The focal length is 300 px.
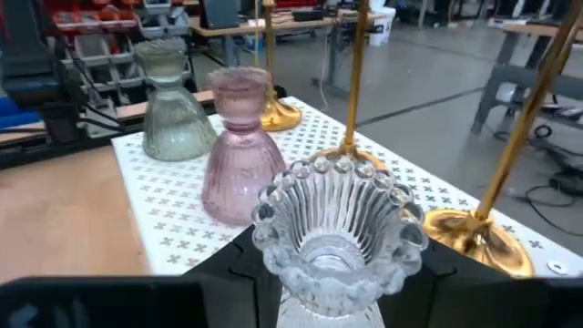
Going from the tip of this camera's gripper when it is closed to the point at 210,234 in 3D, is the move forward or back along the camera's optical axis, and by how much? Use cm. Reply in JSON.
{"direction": "forward", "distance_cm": 8.2}

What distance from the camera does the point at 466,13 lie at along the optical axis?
18.368 feet

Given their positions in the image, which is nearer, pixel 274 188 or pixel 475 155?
pixel 274 188

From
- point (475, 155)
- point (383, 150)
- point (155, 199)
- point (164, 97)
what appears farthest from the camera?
point (475, 155)

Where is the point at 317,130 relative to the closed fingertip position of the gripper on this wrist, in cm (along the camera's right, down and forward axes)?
(1.5, -5.5, 20.5)

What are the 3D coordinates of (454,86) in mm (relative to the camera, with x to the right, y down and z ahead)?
(1816, -889, 3296)

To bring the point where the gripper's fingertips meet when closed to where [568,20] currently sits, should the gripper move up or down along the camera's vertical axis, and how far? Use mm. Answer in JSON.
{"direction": "up", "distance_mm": 72}

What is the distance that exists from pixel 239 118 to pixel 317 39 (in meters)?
5.470

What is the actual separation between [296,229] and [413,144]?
235.3cm

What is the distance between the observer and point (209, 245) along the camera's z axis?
0.601 ft

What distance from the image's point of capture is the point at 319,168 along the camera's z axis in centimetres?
8.5

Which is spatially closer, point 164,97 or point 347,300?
point 347,300

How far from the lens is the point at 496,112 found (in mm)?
2689

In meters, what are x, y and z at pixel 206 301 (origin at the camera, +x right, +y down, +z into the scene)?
(-0.011, 0.017, 0.036)

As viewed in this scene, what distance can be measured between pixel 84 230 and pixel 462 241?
429 mm

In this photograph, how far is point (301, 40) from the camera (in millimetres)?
5169

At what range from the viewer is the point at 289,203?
0.083 m

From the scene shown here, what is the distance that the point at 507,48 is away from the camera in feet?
6.923

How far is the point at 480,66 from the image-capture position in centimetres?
393.3

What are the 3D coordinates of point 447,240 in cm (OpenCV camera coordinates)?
(9.3, 4.5, 17.5)

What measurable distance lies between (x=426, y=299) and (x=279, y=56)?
464.7cm

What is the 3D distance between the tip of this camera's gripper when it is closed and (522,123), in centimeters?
10.1

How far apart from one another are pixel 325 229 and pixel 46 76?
0.563 metres

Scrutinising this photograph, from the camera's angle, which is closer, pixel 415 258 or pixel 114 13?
pixel 415 258

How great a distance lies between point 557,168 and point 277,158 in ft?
8.281

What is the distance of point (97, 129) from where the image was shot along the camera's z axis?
21.88 inches

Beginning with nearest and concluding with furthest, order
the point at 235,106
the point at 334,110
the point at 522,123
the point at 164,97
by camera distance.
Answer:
the point at 522,123 → the point at 235,106 → the point at 164,97 → the point at 334,110
